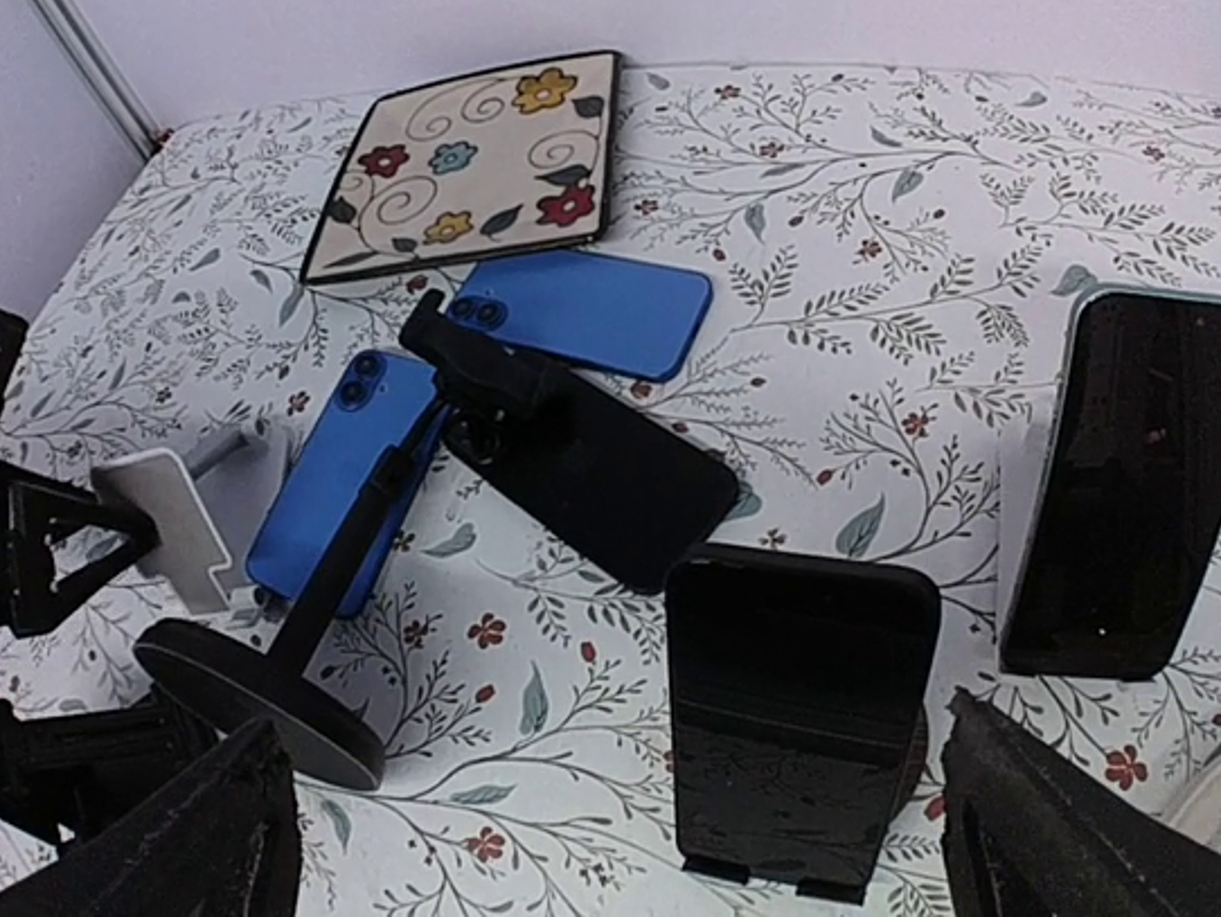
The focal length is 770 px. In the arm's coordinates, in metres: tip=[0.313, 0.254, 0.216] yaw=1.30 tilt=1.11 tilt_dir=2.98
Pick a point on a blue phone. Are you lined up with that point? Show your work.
Blue phone: pixel (613, 314)
Spot straight below the gripper: (732, 826)
Gap right in the picture ≈ -0.042 m
Gap up in the picture ≈ 0.258 m
Picture right, in the arm's axes = (cos(yaw), sin(yaw)) = (cos(1.30), sin(1.30)) = (0.267, 0.964)
Picture up, in the arm's axes = (-sin(yaw), cos(yaw)) = (-0.964, 0.267)
Move = gap right × picture right + gap up × picture up = -0.042 × (0.267, 0.964) + 0.258 × (-0.964, 0.267) = (-0.260, 0.028) m
Target = tip + move = (0.313, 0.254) + (-0.260, 0.028) = (0.053, 0.282) m
Distance to move = √((-0.260)² + 0.028²) = 0.262 m
Lined up (within 0.02 m)? 0.262 ≥ 0.02, so no
